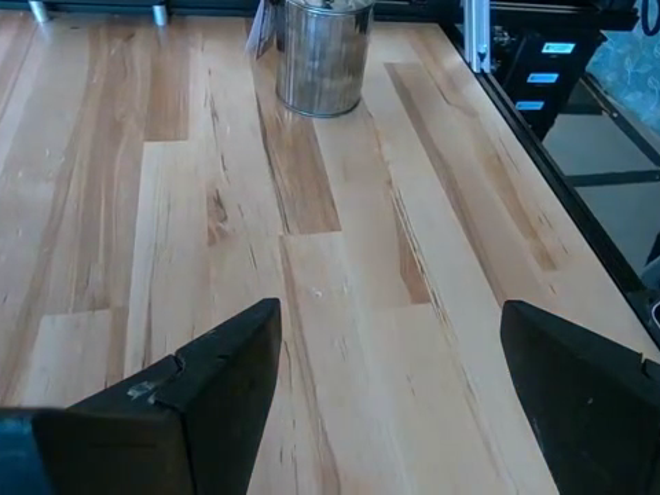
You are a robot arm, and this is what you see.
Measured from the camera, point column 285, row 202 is 0.320 m away.
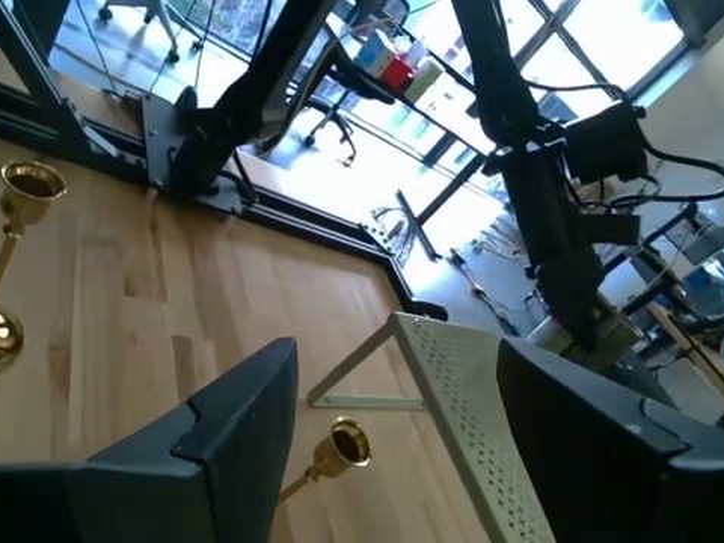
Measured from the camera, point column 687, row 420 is 0.068 m away.
